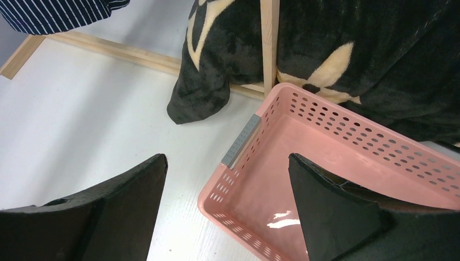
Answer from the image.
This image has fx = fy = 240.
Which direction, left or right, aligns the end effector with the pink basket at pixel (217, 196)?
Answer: Left.
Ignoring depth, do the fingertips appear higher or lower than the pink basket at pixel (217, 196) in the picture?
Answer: Higher.
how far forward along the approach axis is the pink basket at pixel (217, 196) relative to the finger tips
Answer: ~5.0 centimetres.
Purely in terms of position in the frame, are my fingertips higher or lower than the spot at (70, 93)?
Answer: Lower.
